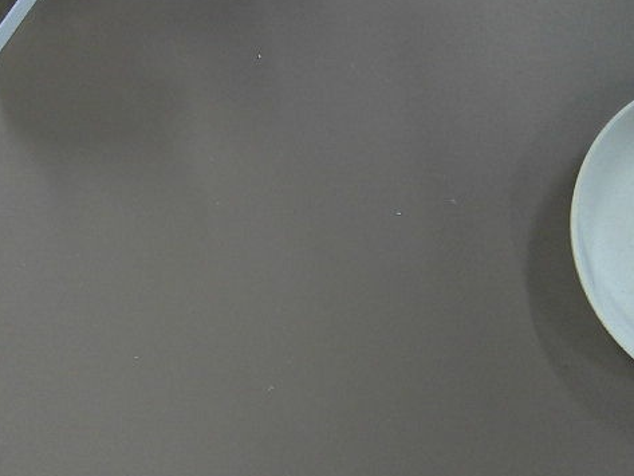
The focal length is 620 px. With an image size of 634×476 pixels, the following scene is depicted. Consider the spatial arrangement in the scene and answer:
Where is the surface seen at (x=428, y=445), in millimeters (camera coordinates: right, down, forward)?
(66, 124, 373)

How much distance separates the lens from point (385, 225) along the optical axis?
396mm

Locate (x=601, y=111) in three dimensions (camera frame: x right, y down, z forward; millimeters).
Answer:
(185, -82, 425)

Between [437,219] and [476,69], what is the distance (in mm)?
105

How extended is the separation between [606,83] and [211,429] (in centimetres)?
33.8

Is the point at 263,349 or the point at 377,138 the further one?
the point at 377,138

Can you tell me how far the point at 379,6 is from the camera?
42.5 centimetres

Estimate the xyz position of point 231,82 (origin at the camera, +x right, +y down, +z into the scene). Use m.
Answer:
(-0.056, -0.100, 0.405)

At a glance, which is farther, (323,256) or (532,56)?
(532,56)

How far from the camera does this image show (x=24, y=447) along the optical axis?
349 millimetres

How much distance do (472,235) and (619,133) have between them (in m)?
0.110

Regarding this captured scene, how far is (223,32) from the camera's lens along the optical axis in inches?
16.17

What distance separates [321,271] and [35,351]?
0.588 feet

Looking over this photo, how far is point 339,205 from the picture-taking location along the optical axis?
0.396 meters

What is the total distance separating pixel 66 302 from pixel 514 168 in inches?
11.54

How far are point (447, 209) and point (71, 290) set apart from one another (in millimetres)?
238

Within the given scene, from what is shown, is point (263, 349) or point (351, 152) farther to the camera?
point (351, 152)

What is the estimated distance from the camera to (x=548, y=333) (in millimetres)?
393

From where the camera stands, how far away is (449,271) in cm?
39.5

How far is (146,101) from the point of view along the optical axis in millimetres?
397

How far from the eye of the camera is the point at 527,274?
1.309 feet
